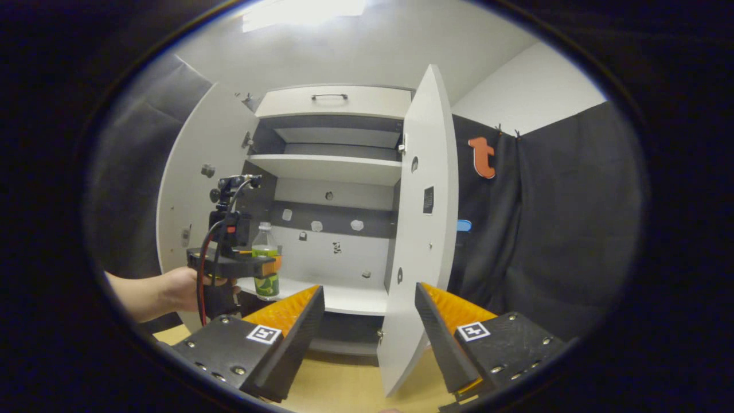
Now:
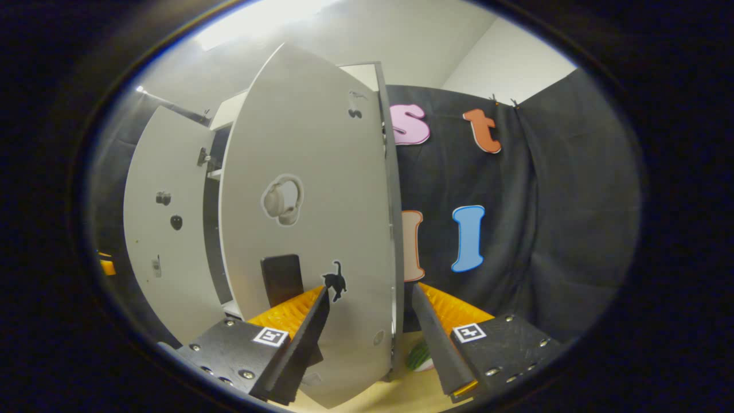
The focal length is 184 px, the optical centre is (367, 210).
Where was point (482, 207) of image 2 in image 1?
[470, 223]
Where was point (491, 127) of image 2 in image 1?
[490, 155]
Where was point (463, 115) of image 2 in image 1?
[468, 141]
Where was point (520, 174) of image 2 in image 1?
[508, 199]
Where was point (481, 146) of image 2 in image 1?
[478, 171]
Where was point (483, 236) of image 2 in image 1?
[466, 248]
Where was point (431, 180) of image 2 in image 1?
hidden
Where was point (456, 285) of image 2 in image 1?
hidden
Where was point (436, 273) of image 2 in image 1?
hidden
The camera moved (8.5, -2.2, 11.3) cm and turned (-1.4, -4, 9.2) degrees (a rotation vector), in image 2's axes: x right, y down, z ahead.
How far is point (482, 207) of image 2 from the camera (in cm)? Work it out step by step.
Same point in image 1: (470, 223)
Lens distortion: too large to triangulate
Estimated depth ≈ 69.0 cm
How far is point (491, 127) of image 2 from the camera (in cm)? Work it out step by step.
Same point in image 1: (490, 155)
Lens distortion: too large to triangulate
Estimated depth ≈ 69.1 cm
